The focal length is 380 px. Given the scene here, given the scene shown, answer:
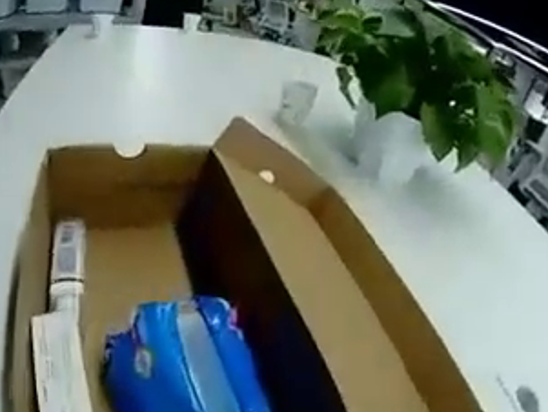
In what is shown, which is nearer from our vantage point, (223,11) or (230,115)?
(230,115)

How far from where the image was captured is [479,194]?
825mm

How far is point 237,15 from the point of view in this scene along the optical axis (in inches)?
218.13

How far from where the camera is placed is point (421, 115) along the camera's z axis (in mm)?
516

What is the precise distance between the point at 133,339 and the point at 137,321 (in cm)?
1.2

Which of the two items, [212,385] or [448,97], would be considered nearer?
[212,385]

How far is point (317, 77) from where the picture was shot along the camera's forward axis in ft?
4.128

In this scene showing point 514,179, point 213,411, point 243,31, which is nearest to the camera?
point 213,411

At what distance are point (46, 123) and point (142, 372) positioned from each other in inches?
19.11

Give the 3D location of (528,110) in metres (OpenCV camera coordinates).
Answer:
(3.774, -1.625, 4.749)

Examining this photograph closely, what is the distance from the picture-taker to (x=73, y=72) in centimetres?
74.1

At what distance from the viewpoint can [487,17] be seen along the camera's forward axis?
197.36 inches

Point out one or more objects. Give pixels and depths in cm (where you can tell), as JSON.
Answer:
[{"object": "blue soft pack", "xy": [188, 394], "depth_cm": 17.1}, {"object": "open brown shoe box", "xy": [350, 318]}, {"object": "small cup", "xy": [295, 103], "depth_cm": 72.3}, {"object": "potted green plant", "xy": [421, 70], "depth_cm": 52.7}]

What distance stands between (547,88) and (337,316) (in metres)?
6.110

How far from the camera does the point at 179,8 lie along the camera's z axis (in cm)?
235.4

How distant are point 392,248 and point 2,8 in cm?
226.2

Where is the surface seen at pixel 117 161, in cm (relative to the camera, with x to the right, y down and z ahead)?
(-13.7, -4.4, 32.2)

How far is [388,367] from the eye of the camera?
0.270 meters
